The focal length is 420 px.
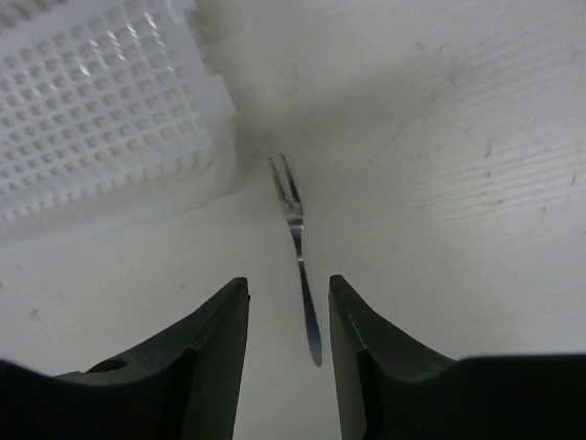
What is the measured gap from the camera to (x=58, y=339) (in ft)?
0.882

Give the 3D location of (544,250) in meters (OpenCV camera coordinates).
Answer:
(0.115, 0.014, 0.186)

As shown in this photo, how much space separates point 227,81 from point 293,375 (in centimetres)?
16.8

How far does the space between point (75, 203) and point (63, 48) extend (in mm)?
76

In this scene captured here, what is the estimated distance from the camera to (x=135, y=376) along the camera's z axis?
63 millimetres

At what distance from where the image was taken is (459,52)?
0.524ft

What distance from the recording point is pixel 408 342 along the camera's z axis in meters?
0.084

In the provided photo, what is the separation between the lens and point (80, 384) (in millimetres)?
42

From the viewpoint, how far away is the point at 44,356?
27.8 cm

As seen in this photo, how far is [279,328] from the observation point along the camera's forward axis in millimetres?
233

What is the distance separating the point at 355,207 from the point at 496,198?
0.204 ft

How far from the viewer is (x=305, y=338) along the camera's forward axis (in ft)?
0.762

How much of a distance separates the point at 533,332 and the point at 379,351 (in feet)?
0.550

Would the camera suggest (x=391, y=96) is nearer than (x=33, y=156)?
Yes

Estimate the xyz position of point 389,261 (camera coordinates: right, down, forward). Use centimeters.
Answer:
(4.7, 2.0, 20.3)

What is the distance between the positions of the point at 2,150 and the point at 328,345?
0.649ft

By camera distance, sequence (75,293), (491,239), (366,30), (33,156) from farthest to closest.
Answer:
1. (75,293)
2. (33,156)
3. (491,239)
4. (366,30)

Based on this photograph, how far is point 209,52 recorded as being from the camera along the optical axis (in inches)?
6.87

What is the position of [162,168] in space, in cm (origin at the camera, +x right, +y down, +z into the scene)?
(-6.2, -2.4, 19.9)

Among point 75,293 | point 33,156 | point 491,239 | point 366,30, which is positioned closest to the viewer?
point 366,30

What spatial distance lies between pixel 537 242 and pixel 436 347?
76 mm

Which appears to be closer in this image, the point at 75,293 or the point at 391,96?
the point at 391,96

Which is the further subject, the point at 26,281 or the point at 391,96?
the point at 26,281
